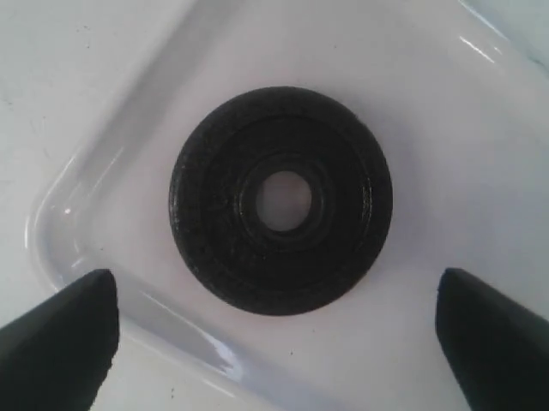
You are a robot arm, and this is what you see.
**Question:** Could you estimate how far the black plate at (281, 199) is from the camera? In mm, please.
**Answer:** 182 mm

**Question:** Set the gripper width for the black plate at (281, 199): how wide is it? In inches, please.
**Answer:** 3.7 in

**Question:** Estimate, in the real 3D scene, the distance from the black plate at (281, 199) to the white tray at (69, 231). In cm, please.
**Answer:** 8.7 cm

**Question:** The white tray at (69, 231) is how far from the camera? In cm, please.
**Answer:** 17.0 cm

